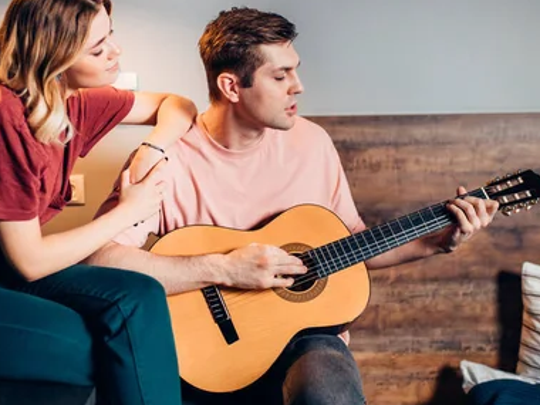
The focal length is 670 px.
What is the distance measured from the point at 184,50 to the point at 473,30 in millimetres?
897

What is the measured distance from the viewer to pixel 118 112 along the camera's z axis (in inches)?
61.3

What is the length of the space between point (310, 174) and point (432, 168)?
0.48 m

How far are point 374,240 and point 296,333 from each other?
0.29m

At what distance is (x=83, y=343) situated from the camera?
1168 millimetres

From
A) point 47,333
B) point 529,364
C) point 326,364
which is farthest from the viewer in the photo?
point 529,364

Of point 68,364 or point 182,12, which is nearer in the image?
point 68,364

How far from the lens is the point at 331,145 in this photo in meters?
1.83

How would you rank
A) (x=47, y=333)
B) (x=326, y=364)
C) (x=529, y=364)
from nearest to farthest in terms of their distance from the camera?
(x=47, y=333)
(x=326, y=364)
(x=529, y=364)

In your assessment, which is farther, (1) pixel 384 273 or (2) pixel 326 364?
(1) pixel 384 273

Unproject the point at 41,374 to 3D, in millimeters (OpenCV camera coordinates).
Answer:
(-409, 309, 1174)

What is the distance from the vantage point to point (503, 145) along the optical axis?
80.5 inches

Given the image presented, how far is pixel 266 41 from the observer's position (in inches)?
65.7

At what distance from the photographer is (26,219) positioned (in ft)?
3.69

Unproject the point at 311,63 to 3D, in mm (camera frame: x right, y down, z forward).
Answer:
(130, -434, 2081)

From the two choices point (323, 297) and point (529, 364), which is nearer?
point (323, 297)

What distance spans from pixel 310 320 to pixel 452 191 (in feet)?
2.54

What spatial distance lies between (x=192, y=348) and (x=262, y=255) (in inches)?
10.1

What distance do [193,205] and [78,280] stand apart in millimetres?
511

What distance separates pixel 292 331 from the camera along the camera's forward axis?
1514mm

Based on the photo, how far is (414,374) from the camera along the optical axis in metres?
2.12

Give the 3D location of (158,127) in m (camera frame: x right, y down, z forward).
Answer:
(-0.27, -0.18, 1.58)

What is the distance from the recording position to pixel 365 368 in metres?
2.11
